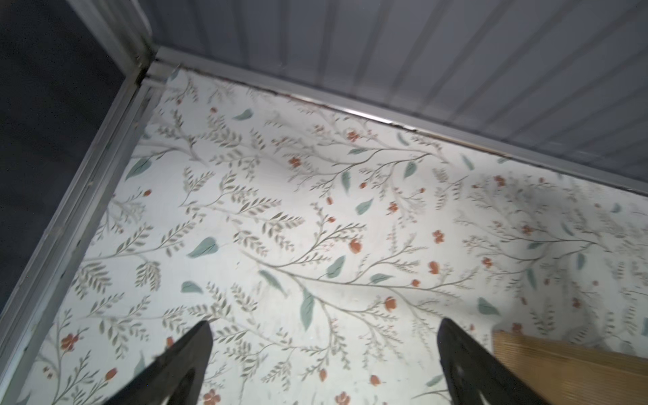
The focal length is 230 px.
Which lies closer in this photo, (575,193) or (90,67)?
(90,67)

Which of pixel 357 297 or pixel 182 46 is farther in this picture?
pixel 182 46

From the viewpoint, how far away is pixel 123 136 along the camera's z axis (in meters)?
0.283

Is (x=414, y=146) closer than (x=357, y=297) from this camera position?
No

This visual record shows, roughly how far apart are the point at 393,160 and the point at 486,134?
20.2 centimetres

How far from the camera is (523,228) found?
33.4 cm

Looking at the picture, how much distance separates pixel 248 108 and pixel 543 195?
467 mm

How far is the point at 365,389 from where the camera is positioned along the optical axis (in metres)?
0.242

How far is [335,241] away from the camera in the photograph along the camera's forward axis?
282mm

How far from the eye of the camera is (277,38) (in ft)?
1.035

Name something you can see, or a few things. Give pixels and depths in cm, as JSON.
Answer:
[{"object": "tote bag", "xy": [561, 368], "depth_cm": 21.8}]

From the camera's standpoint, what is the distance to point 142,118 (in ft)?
0.951

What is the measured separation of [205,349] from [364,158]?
28.0cm

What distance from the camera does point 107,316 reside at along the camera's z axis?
22.2 cm

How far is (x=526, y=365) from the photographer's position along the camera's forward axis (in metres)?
0.246

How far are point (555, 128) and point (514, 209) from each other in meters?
0.149

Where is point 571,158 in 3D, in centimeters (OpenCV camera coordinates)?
(44.9, -7.3, 40.8)

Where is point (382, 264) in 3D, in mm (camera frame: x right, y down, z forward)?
(75, 74, 283)
